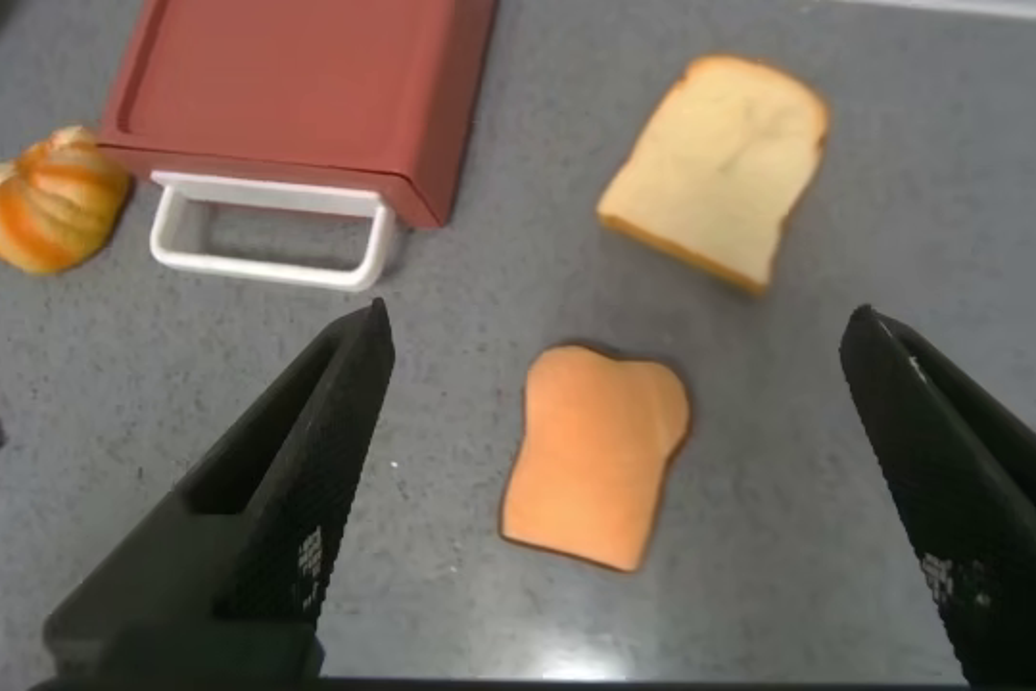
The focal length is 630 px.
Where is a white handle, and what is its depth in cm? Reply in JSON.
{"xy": [187, 189], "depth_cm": 38.3}
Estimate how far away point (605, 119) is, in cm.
41.2
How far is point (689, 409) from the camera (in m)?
0.367
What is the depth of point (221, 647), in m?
0.061
